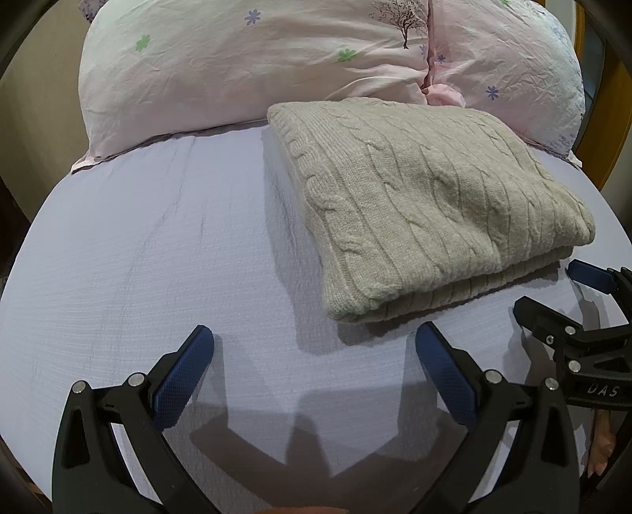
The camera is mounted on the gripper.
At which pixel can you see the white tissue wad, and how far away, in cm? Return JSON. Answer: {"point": null, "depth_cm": null}
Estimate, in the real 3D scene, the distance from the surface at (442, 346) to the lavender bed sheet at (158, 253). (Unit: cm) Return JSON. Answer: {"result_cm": 16.2}
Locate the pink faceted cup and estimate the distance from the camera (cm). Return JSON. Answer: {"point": null, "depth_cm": null}
